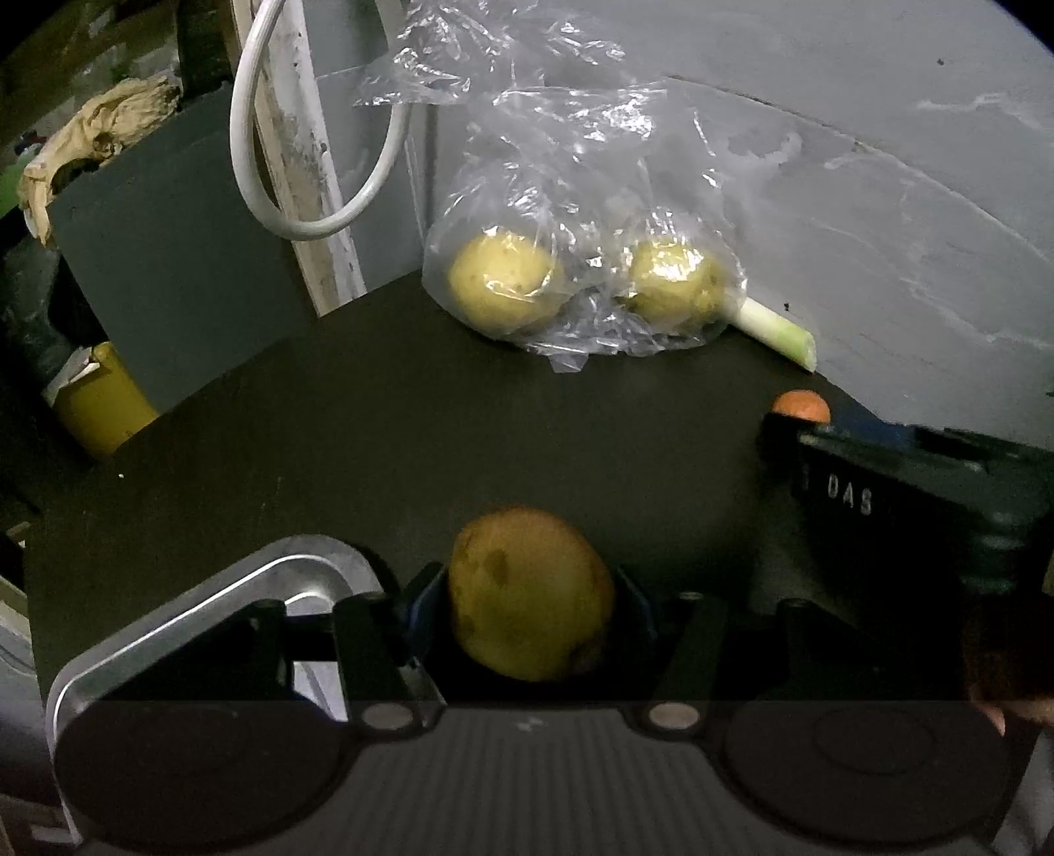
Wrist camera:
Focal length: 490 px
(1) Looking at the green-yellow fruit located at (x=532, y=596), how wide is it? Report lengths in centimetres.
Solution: Roughly 4.9 cm.
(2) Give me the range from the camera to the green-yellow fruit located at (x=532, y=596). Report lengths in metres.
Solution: The camera is 0.130 m from the green-yellow fruit located at (x=532, y=596).
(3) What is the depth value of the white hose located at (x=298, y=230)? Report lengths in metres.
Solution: 0.374 m or so.
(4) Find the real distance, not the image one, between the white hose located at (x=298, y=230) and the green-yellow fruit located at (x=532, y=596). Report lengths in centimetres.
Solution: Somewhere around 40.5 cm.
